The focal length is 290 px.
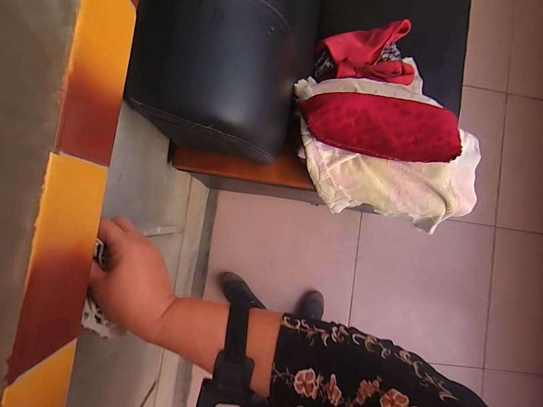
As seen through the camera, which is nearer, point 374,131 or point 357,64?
point 374,131

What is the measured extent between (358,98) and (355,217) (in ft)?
2.687

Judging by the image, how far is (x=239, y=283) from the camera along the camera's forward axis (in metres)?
1.158

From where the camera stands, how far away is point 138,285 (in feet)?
0.900

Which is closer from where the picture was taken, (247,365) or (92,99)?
(92,99)

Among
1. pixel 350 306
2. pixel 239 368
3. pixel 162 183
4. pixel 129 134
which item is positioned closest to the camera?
pixel 239 368

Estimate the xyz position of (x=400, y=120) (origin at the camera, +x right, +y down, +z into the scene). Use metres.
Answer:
(0.250, -0.160, 0.560)

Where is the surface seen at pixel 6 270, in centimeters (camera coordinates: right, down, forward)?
(-16.6, 4.2, 18.2)

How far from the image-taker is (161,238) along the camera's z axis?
2.209 ft

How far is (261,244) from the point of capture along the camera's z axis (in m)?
1.249

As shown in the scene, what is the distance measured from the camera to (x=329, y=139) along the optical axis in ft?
1.817

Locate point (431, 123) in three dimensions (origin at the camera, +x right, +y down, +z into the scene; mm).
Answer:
(317, -158, 572)

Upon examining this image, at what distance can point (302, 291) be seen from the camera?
1.241m

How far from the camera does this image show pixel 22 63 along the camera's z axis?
18.9cm

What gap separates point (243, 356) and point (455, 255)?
1380mm

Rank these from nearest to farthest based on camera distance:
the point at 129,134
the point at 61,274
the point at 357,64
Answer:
the point at 61,274, the point at 129,134, the point at 357,64

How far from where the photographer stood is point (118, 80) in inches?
10.20

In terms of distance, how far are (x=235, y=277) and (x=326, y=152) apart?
0.749 m

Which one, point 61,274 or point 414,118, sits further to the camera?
point 414,118

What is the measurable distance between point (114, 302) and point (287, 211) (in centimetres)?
100.4

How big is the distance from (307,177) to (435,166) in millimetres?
282

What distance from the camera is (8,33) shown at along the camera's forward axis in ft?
0.620

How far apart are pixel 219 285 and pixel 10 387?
106.0cm
